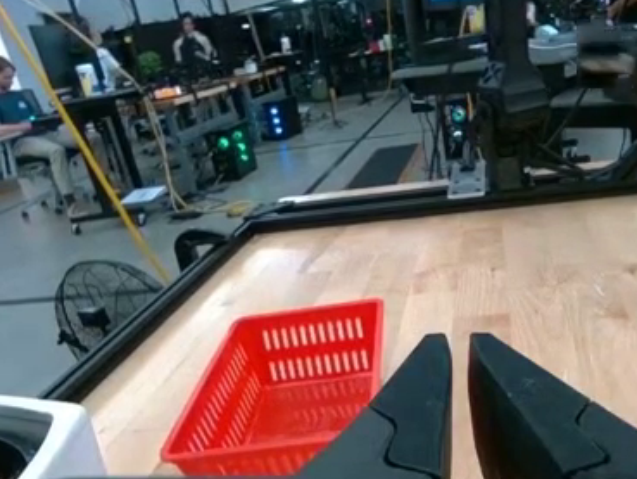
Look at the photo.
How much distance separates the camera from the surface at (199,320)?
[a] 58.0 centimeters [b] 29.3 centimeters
[a] 58.0 centimeters
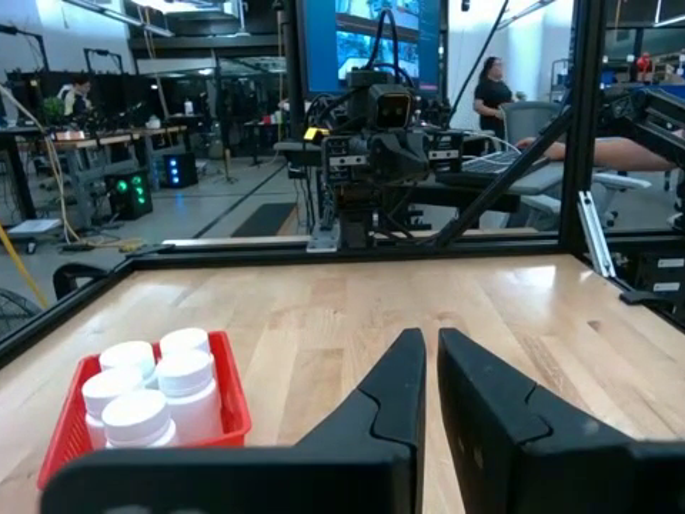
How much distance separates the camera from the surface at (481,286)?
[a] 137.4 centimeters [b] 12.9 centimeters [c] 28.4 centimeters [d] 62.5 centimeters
[d] 62.5 centimeters
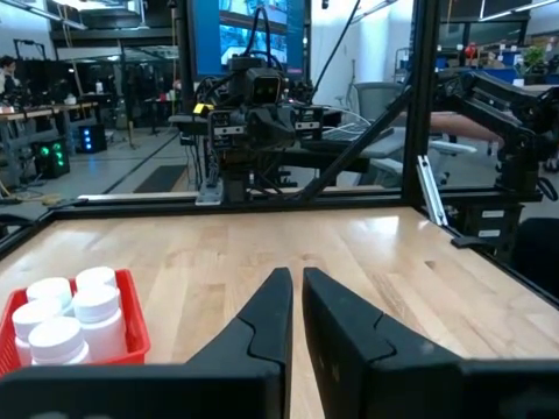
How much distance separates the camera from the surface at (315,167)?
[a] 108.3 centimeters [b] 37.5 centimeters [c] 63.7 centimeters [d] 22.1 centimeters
[a] 108.3 centimeters
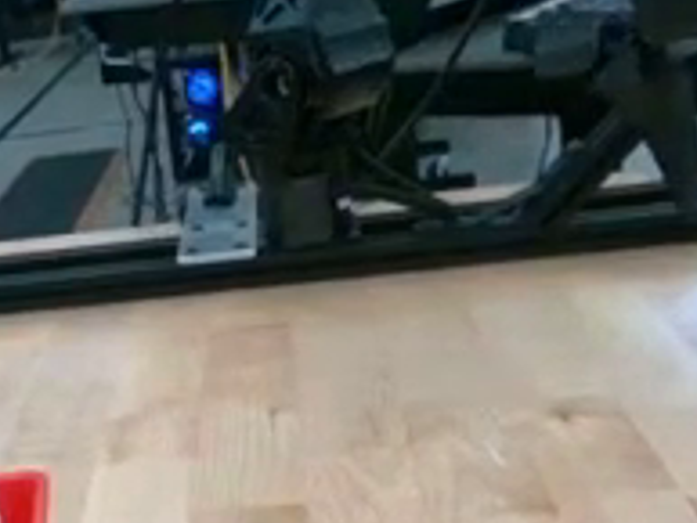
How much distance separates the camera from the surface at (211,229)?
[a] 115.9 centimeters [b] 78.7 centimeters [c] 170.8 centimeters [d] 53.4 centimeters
[b] 78.7 centimeters
